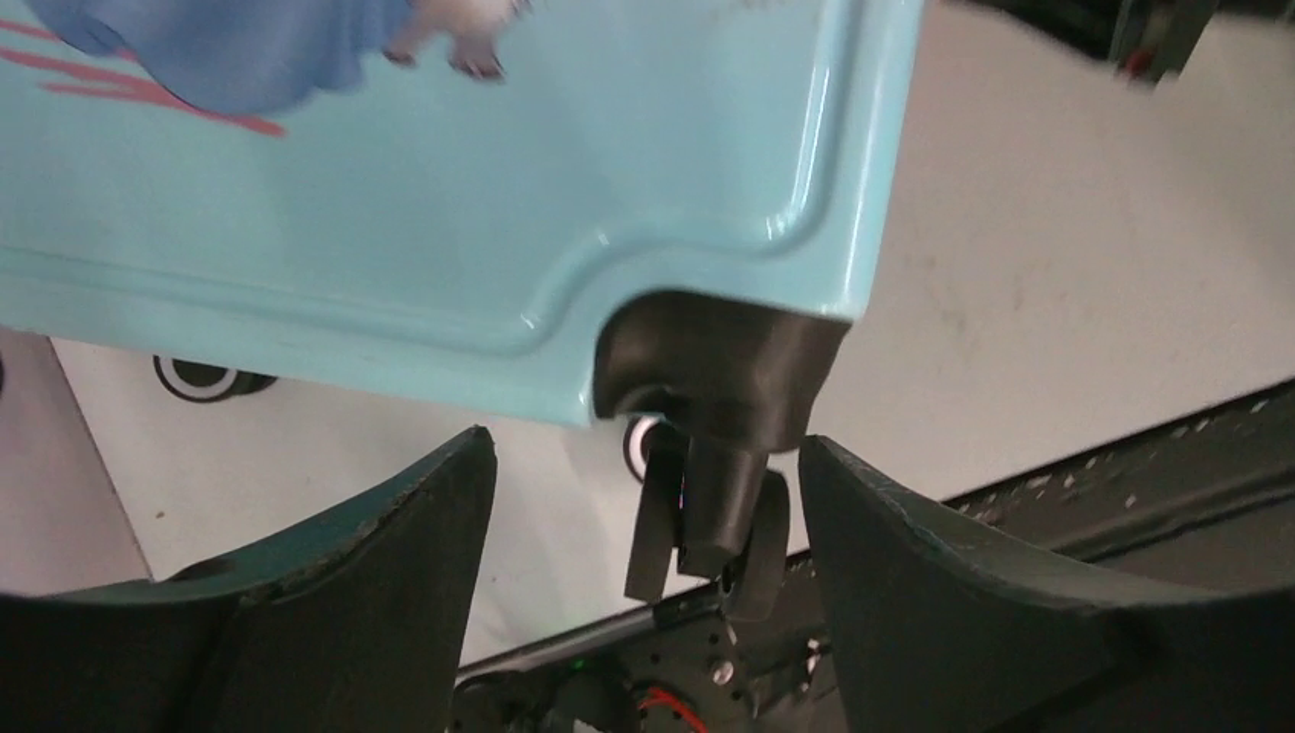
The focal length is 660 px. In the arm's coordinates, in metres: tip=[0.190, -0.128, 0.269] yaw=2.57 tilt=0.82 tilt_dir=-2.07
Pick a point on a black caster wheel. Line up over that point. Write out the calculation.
Black caster wheel: pixel (200, 382)
Going straight down, the gripper lands at: (653, 420)
Offset right in the picture ≈ -0.317 m
Offset up in the picture ≈ -0.009 m (measured parallel to the ground, though from here the point appears above the landing spot)
Picture right, in the arm's axes = (cos(yaw), sin(yaw)) = (cos(2.57), sin(2.57)) = (-0.841, 0.541)
Picture up, in the arm's axes = (-sin(yaw), cos(yaw)) = (-0.541, -0.841)
Move = offset right * picture right + offset up * picture up = -0.317 * (-0.841, 0.541) + (-0.009) * (-0.541, -0.841) = (0.271, -0.164) m
New position = tip + move = (0.190, -0.128) + (0.271, -0.164) = (0.461, -0.292) m
Distance to move = sqrt(0.271^2 + (-0.164)^2) = 0.317 m
Lined up to begin with (within 0.02 m)? 0.317 >= 0.02, so no
